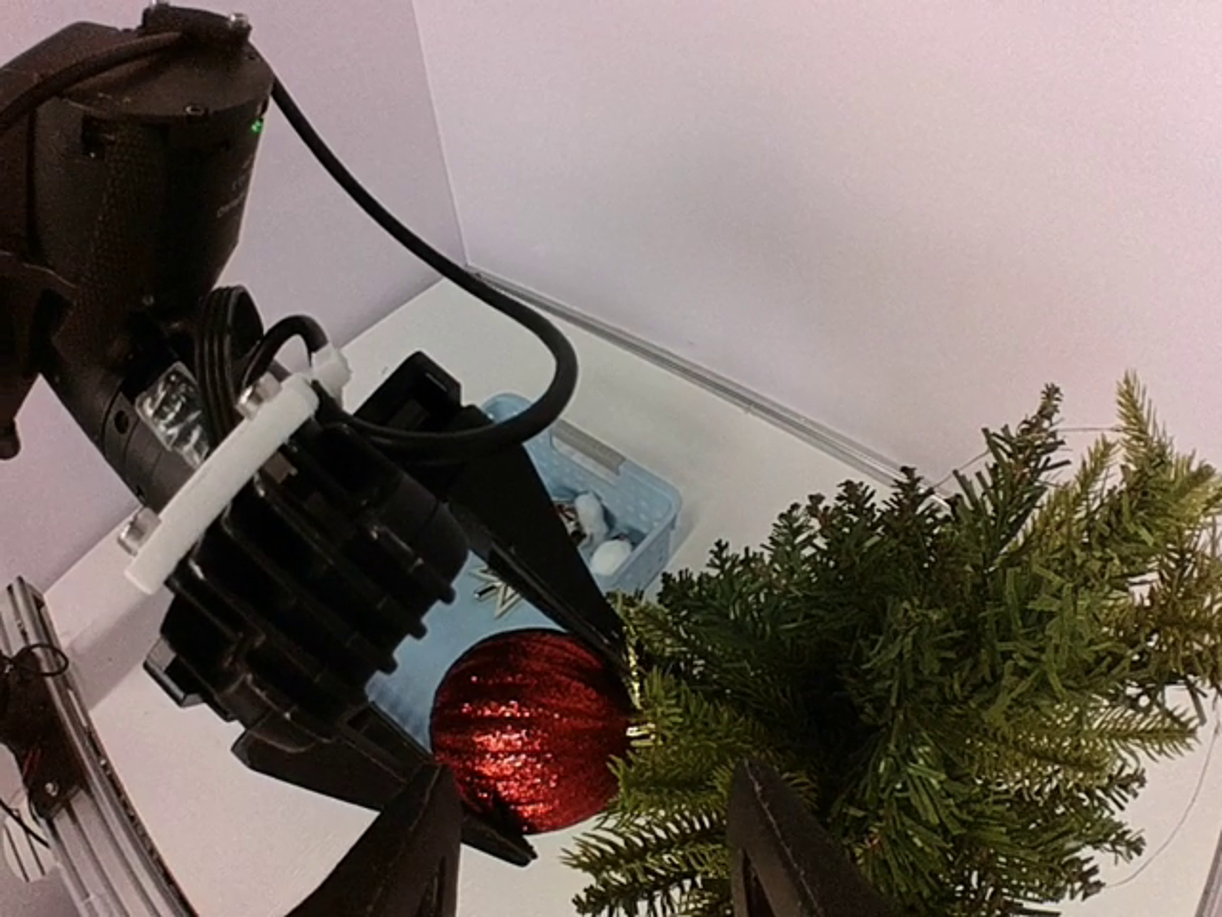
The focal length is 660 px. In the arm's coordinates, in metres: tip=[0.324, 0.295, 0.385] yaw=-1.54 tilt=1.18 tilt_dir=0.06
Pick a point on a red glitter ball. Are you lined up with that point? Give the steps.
Red glitter ball: pixel (531, 707)
Going straight down, the gripper lands at: (610, 839)
Gap right in the picture ≈ -0.019 m
Gap up in the picture ≈ 0.034 m
Picture right, in the arm's axes = (cos(yaw), sin(yaw)) = (cos(-1.54), sin(-1.54)) = (0.031, -1.000)
Picture up, in the arm's axes = (-sin(yaw), cos(yaw)) = (1.000, 0.031)
Move = gap right * picture right + gap up * picture up = -0.019 * (0.031, -1.000) + 0.034 * (1.000, 0.031) = (0.033, 0.020) m
Goal = tip + move = (0.324, 0.295) + (0.033, 0.020) = (0.357, 0.315) m
Distance to move = sqrt(0.033^2 + 0.020^2) = 0.039 m
Lined up (within 0.02 m)? 0.039 >= 0.02, so no
